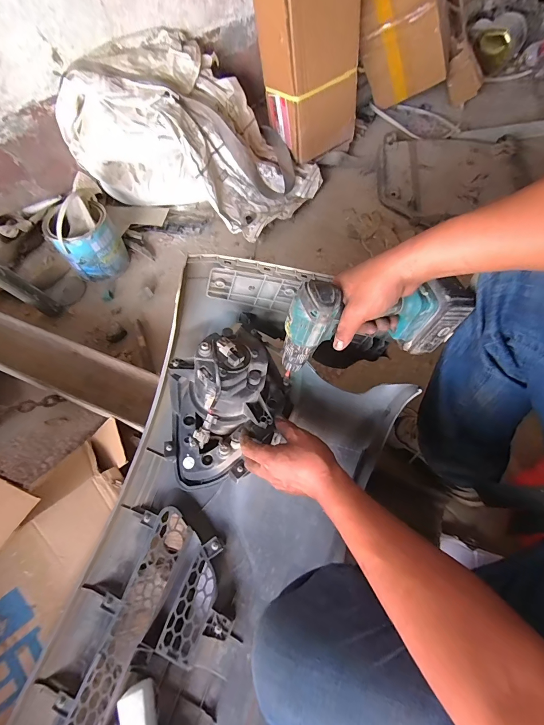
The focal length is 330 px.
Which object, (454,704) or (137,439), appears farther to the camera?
(137,439)

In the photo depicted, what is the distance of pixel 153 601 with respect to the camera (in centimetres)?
57.4

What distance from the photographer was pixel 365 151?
1.177m

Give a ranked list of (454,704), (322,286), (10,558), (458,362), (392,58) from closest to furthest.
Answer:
(454,704) < (322,286) < (458,362) < (10,558) < (392,58)

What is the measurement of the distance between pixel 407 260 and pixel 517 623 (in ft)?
1.125

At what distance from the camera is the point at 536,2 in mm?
1397

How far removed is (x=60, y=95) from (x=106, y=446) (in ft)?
3.091

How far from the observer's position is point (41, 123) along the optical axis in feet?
3.114

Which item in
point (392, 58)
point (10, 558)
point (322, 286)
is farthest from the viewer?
point (392, 58)

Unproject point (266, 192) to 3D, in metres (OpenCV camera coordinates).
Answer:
(-0.018, -0.551, 1.067)

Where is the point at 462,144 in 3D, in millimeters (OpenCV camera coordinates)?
(650, -745, 1123)

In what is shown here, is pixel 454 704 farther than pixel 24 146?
No

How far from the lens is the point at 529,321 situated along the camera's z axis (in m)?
0.361

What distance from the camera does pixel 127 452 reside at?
27.18 inches

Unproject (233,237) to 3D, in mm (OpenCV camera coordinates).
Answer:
(-117, -380, 998)

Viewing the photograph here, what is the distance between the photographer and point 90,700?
516 mm

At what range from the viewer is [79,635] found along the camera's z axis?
56.5 centimetres

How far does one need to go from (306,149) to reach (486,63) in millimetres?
875

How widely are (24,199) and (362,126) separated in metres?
1.189

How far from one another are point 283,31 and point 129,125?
0.481 meters

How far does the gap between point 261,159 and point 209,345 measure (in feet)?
2.865

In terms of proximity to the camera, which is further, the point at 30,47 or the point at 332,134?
the point at 332,134

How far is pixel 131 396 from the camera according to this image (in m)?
0.757
